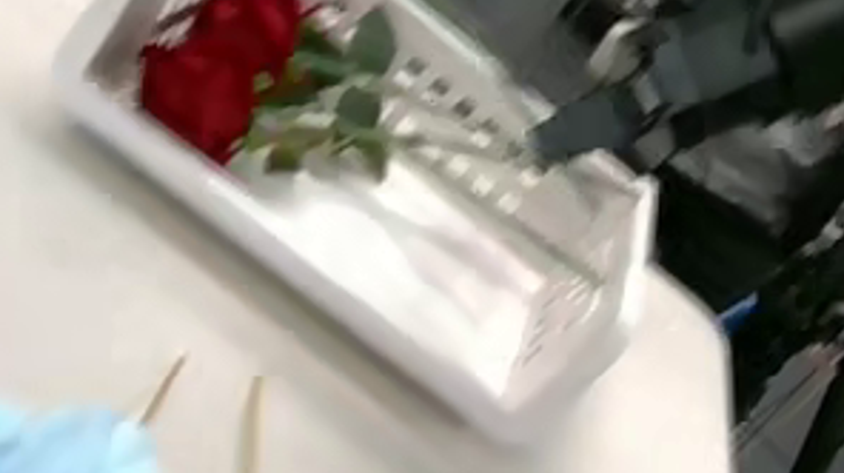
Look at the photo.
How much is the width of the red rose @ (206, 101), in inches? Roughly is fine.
3
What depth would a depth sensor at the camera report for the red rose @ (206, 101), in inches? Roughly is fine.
25
